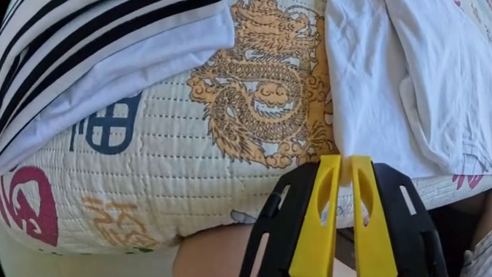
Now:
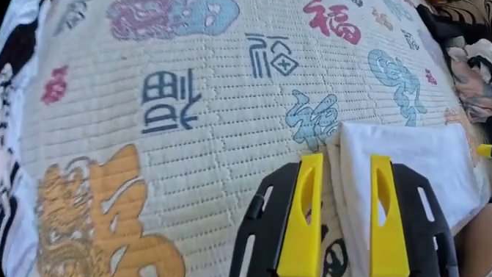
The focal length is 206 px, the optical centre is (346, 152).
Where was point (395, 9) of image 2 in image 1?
[481, 6]
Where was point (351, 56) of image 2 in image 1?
[462, 34]
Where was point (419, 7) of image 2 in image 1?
out of view
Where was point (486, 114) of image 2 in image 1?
out of view
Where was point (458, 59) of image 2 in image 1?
out of view
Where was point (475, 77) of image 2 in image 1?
out of view
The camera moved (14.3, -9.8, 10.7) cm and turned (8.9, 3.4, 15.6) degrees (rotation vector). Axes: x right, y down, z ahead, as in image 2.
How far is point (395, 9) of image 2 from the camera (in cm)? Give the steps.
Match in image 1: (481, 6)
Lens distortion: too large to triangulate
Estimated depth ≈ 46.7 cm
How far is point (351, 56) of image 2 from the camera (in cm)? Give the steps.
Match in image 1: (462, 34)
Lens distortion: too large to triangulate
Estimated depth ≈ 28.7 cm
